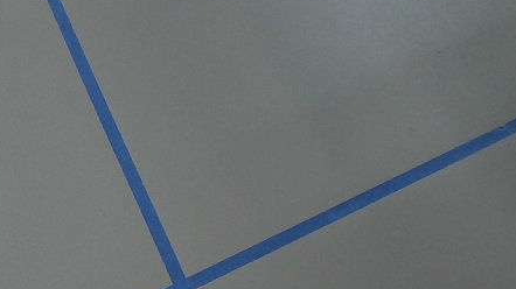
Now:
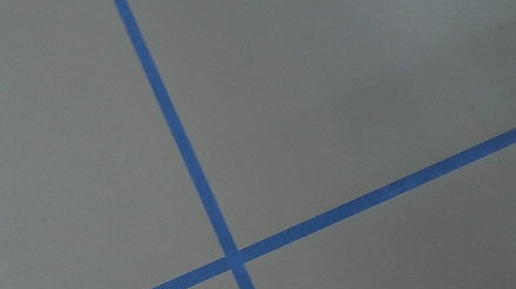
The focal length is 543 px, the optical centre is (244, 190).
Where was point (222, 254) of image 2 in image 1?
[169, 282]
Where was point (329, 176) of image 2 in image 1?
[276, 200]
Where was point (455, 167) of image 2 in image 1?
[398, 188]
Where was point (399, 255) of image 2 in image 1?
[346, 278]
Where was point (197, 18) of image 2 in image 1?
[142, 45]
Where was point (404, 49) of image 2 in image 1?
[346, 73]
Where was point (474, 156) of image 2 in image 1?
[416, 177]
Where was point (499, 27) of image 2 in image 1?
[437, 51]
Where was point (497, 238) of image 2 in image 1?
[441, 257]
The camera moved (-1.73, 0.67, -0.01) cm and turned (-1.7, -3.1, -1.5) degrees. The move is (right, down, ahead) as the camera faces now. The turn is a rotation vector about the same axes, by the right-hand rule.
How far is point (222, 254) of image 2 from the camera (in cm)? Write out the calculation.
In image 1: (169, 282)
Lens distortion: small
Corrected for the turn = (169, 282) rotated by (1.7, 3.1, 1.5) degrees = (197, 263)
Disparity in x = 197 − 222 = -25 px
Pixels from centre = 197 − 244 = -47 px
Depth = (focal length × move right − pixels from centre × move ahead) ÷ disparity = (543 × (-1.73) − (-47) × (-0.01)) ÷ (-25) = (-939.39 − 0.47) ÷ (-25) = -939.86 ÷ (-25) = 37.6 cm
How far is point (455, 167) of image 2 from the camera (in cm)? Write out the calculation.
In image 1: (398, 188)
Lens distortion: small
Corrected for the turn = (398, 188) rotated by (1.7, 3.1, 1.5) degrees = (431, 176)
Disparity in x = 431 − 455 = -24 px
Pixels from centre = 431 − 244 = 187 px
Depth = (focal length × move right − pixels from centre × move ahead) ÷ disparity = (543 × (-1.73) − 187 × (-0.01)) ÷ (-24) = (-939.39 − (-1.87)) ÷ (-24) = -937.52 ÷ (-24) = 39.1 cm
